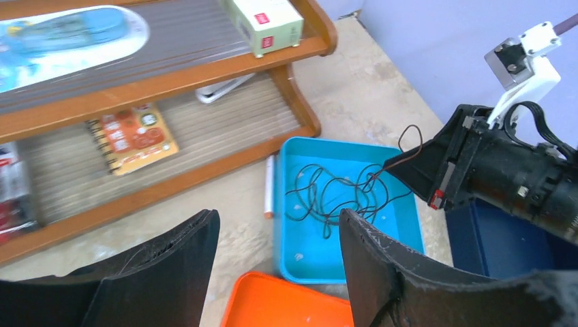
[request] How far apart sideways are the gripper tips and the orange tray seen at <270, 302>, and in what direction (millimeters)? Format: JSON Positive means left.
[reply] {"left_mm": 20}
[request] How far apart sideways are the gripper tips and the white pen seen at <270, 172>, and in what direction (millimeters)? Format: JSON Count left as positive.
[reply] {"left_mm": 25}
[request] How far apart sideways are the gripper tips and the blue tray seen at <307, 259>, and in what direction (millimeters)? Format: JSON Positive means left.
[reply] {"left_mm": -27}
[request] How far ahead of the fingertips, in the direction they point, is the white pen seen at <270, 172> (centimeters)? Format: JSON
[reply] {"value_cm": 19.6}
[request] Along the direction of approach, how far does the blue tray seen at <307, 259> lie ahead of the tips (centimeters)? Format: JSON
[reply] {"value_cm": 8.9}
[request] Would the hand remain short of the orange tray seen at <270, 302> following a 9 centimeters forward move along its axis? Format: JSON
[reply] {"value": false}
